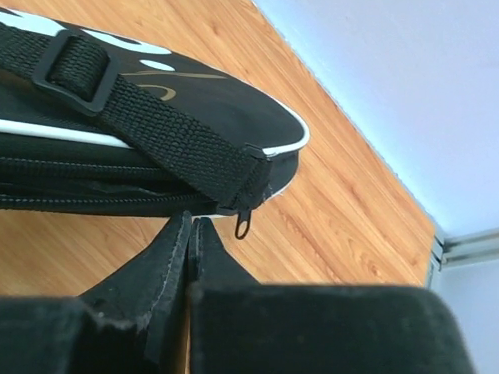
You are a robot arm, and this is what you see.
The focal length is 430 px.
### Along the approach vector, what's the offset from the TCP to the strap at [119, 105]? Say it as you would aloud.
Nine millimetres

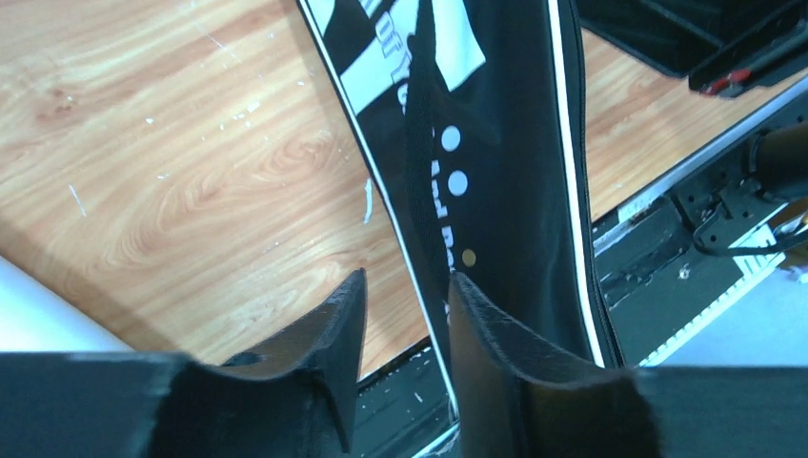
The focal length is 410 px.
### Along the approach vector, what's the offset from the TCP to the bag at [505, 144]? Say it as you would aloud.
Sixty-one millimetres

